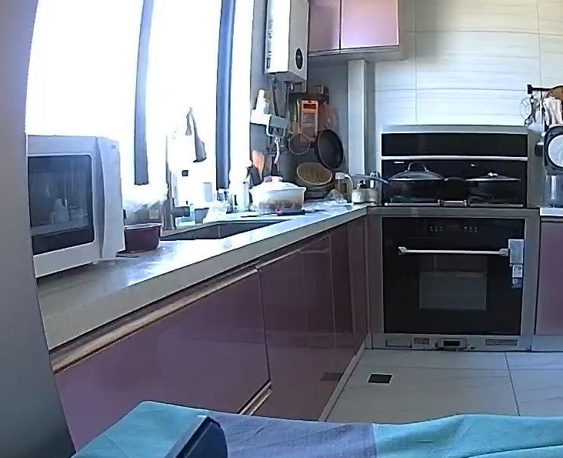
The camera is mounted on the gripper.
Is point 435,457 or is point 57,42 the farther one from the camera?
The farther one is point 57,42.

What's the spatial distance between point 74,110 and point 438,302? Give it in metres.
2.03 meters or so.

Which is the more faraway one, point 74,110 or point 21,146?
Point 74,110 is deeper.

I'd like the distance from the camera to point 436,384. Give it in metres.
Maybe 2.07 meters.

Camera distance of point 438,302? Give it in metres.
It's 2.47 meters away.

the depth at point 528,100? Give it in metres.
Estimated at 2.67 meters.

